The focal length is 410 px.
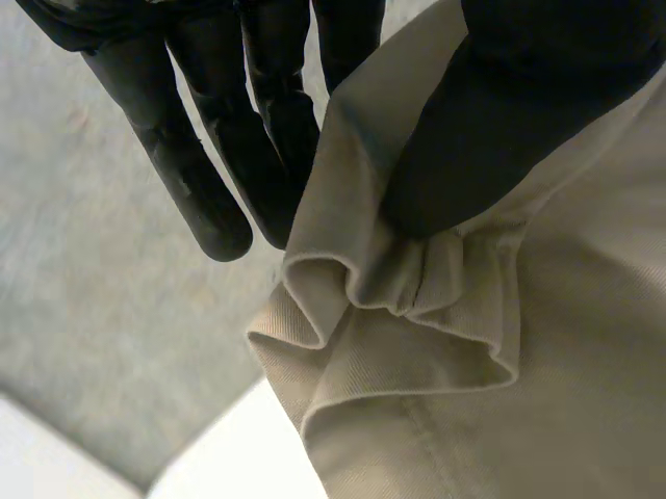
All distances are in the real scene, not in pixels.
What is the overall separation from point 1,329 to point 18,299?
4.5 cm

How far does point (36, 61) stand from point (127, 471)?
1.837 ft

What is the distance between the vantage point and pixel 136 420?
582 mm

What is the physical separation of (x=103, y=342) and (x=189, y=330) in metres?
0.11

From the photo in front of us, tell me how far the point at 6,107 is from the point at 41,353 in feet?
1.03

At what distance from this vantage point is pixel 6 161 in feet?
1.61

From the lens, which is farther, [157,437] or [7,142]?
[157,437]

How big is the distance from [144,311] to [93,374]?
0.375 feet

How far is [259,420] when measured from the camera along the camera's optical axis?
513 mm

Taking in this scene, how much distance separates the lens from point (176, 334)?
1.866 feet

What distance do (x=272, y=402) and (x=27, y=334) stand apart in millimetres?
334

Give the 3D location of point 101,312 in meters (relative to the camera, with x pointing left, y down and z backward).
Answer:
(0.311, 0.080, -0.543)

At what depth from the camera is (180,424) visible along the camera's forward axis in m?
0.60

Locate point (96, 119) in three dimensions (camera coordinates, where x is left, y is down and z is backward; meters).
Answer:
(0.293, -0.166, -0.500)

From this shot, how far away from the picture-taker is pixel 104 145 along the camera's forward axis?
0.51 m

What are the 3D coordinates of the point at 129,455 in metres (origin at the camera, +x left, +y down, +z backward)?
(0.298, 0.296, -0.590)

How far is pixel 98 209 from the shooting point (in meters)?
0.52

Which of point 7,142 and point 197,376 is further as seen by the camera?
point 197,376

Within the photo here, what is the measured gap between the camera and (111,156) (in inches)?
20.10

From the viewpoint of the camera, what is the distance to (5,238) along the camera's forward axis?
505mm
